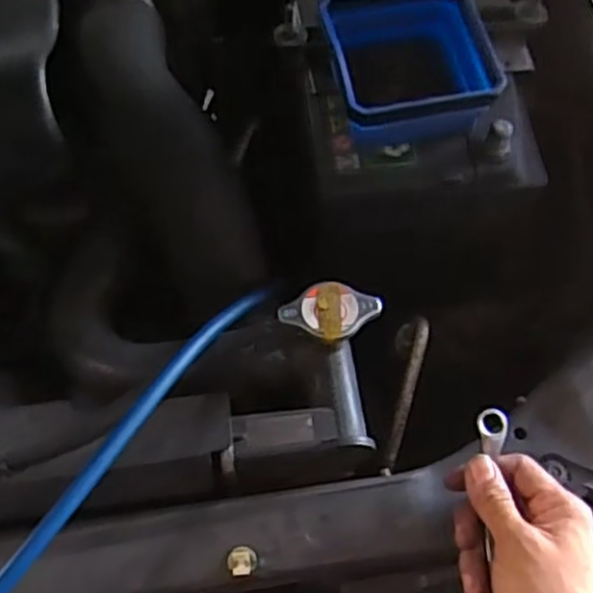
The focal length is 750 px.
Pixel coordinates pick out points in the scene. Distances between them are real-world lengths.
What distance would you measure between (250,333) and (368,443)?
0.110 meters

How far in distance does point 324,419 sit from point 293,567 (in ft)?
0.322

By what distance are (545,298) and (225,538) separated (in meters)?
0.380

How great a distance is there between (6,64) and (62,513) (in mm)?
327

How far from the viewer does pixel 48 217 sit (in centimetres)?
56.5

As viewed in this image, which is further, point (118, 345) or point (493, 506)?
point (118, 345)

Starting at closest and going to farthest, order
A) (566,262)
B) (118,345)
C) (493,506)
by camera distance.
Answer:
1. (493,506)
2. (118,345)
3. (566,262)

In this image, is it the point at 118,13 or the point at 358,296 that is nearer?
the point at 358,296

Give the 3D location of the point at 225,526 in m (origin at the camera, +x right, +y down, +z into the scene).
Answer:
(-0.046, 0.150, 0.484)

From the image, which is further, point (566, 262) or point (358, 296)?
point (566, 262)

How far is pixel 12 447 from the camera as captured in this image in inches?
18.73

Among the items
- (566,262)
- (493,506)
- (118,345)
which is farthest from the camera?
(566,262)

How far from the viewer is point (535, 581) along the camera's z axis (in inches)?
15.87

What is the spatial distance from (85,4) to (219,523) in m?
0.400

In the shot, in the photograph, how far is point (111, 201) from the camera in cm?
57.5

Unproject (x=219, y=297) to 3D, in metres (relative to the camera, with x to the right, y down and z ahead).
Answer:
(-0.060, 0.002, 0.591)

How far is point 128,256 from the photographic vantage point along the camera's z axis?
58.2 cm

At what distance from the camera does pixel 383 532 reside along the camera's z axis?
1.558ft

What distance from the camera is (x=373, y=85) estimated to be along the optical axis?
0.565 meters

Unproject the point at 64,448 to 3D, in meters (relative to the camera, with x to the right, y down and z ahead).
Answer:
(-0.152, 0.100, 0.492)

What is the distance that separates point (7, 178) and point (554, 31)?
0.461m

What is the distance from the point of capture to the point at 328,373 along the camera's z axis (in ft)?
1.700

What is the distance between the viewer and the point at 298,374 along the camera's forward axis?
1.727 ft
